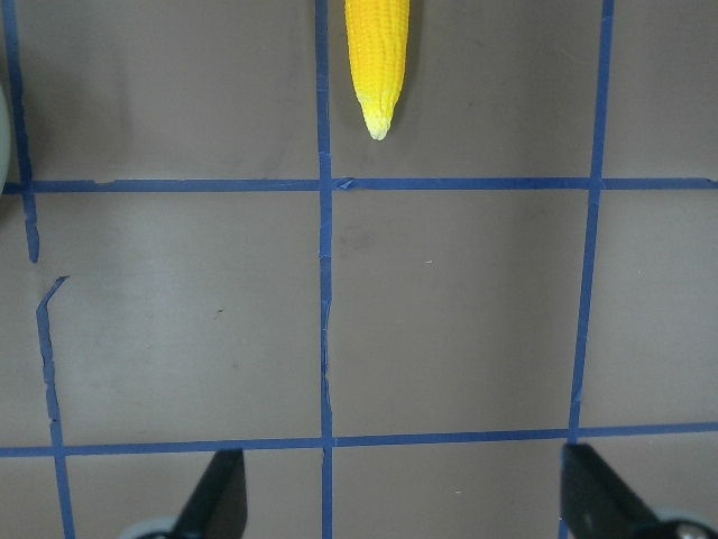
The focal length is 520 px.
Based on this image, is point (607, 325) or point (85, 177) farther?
point (607, 325)

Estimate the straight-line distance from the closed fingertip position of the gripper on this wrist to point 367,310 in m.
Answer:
0.31

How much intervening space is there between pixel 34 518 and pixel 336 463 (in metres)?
0.29

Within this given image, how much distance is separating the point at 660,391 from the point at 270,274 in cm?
38.9

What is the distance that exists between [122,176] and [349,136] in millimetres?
190

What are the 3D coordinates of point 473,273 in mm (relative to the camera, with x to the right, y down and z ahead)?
(102, 2, 467)

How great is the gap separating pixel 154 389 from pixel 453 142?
0.34m

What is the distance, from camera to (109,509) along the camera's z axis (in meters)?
0.49

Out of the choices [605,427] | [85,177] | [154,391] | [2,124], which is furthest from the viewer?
[605,427]

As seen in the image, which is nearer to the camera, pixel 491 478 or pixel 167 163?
pixel 167 163

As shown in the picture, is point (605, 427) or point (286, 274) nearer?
point (286, 274)

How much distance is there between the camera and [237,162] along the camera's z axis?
43.3 centimetres

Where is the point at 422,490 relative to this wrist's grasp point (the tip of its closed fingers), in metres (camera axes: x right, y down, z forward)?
(0.048, 0.155, 0.347)

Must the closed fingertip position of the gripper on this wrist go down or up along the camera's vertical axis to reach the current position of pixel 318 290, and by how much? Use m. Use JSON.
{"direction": "up", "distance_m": 0.041}

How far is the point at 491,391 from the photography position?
491mm

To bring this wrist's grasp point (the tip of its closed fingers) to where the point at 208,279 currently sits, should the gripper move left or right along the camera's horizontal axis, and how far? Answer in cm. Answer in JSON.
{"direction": "left", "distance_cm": 14.4}

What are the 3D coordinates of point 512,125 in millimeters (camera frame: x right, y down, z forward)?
(129, -124, 443)

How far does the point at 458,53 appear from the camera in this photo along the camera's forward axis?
0.43m

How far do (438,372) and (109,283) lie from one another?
0.989ft

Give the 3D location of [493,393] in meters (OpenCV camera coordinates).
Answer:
(0.125, 0.115, 0.492)

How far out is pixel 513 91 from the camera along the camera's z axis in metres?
0.44

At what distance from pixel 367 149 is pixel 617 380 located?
0.32m

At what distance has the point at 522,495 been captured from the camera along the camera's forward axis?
0.52 metres

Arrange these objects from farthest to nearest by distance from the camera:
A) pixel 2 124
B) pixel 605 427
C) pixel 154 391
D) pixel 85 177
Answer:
pixel 605 427 > pixel 154 391 > pixel 85 177 > pixel 2 124

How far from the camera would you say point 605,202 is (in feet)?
1.52

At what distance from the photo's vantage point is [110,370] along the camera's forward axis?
0.46 meters

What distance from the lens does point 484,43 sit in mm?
428
